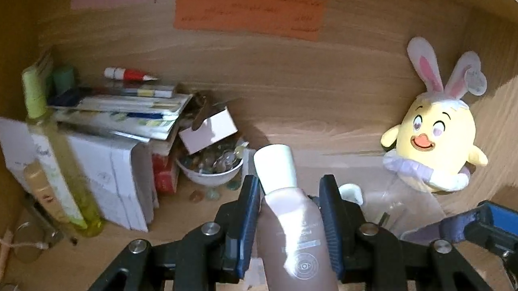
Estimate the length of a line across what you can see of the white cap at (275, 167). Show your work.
True size ~ 1.9 cm
Opposite edges: (256, 172), (294, 163)
Size in pixels = sqrt((294 - 256)**2 + (172 - 163)**2) = 39 px
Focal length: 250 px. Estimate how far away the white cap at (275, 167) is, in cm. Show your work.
Distance = focal length * true size / size in pixels = 250 * 1.9 / 39 = 12.2 cm
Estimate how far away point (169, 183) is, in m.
0.293
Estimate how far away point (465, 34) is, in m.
0.392
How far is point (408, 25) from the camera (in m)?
0.371
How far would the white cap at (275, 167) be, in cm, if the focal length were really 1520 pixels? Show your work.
Distance = focal length * true size / size in pixels = 1520 * 1.9 / 39 = 74.1 cm
